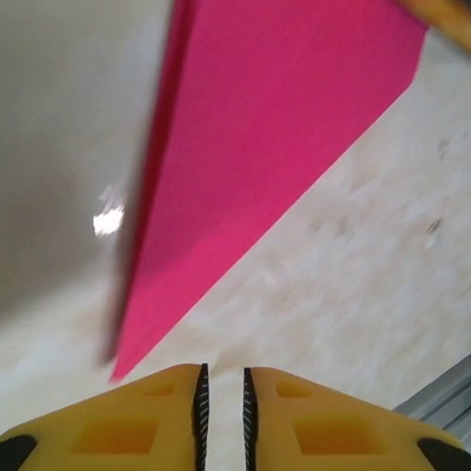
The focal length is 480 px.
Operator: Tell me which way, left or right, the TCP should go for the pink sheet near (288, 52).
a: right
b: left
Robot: a
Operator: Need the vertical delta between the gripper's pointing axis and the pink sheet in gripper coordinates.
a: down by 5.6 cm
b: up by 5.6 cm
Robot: b
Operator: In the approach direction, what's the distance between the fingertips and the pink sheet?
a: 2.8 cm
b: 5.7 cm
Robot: b
